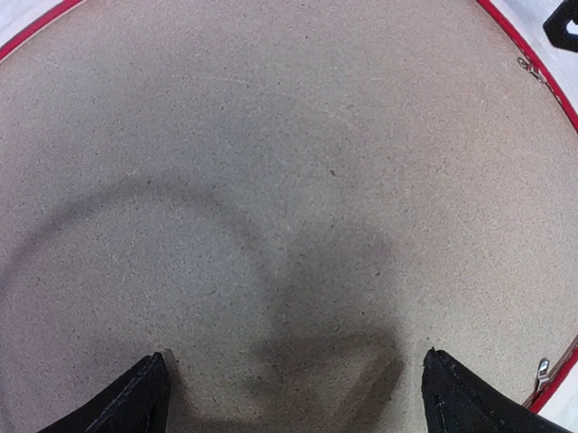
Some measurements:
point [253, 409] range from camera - 9.9 cm
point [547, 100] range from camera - 13.4 cm
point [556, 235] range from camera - 11.9 cm
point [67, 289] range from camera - 10.0 cm
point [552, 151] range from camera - 12.8 cm
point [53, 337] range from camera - 9.6 cm
